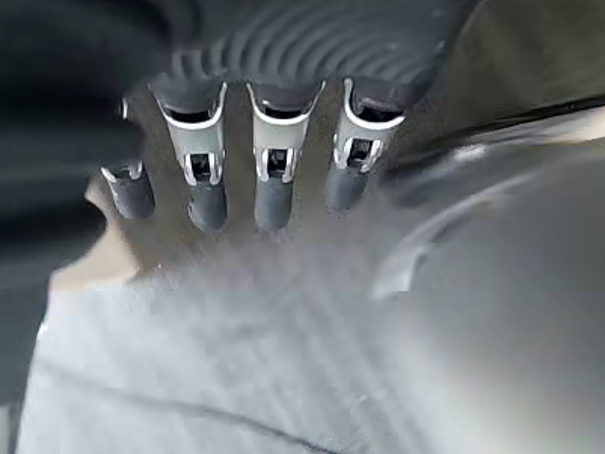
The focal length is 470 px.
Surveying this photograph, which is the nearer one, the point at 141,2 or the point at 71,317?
the point at 141,2

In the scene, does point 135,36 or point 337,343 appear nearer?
point 135,36

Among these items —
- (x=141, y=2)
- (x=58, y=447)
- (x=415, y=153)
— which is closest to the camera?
(x=141, y=2)

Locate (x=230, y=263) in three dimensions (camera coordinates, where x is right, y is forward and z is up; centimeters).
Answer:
(-11.1, 71.6, -5.5)

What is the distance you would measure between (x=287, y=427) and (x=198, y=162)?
65.0 cm

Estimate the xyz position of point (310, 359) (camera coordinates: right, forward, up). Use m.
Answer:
(0.012, 0.698, -0.198)

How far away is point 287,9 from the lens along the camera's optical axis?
82 mm

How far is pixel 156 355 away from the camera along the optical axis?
773 millimetres

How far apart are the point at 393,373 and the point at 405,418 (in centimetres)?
6.8

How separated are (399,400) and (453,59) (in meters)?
0.45

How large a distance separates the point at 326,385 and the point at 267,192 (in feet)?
1.83

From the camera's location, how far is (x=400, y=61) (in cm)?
10.2

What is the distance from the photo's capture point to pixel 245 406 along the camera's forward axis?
737 millimetres

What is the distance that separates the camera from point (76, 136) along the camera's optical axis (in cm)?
6.0

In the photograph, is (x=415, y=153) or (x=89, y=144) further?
(x=415, y=153)

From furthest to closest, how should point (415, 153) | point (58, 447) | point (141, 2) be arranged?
point (58, 447) > point (415, 153) > point (141, 2)

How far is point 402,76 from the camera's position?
0.11m

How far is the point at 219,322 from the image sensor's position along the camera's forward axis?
732 mm

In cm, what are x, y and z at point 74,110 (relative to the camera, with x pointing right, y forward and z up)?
(-2.9, 6.0, 1.5)

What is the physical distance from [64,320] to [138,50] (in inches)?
35.01

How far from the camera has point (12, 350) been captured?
6.1cm

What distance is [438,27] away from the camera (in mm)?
94

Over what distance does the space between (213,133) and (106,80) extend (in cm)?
9.1
